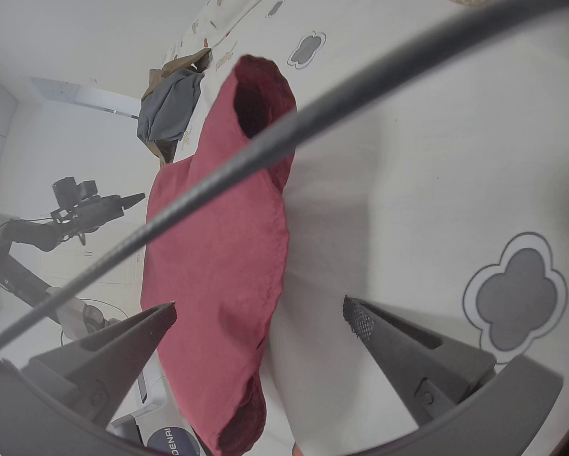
Operator: I'd like to know the distance between the point at (x=324, y=328) and the point at (x=373, y=225). Answer in millimetres.
Robot: 62
Operator: Quick one: the point at (x=324, y=328) nearer the lens than the point at (x=233, y=133)?
Robot: no
Operator: Please tell me the depth of the point at (x=373, y=225) as seen from the camera. Answer in millimetres.
Robot: 90
Operator: How far does the camera sit from the point at (x=375, y=112), in millimetres?
Robot: 90
Operator: How far away from the viewer does the point at (x=376, y=374) sit, in millimetres?
Robot: 76
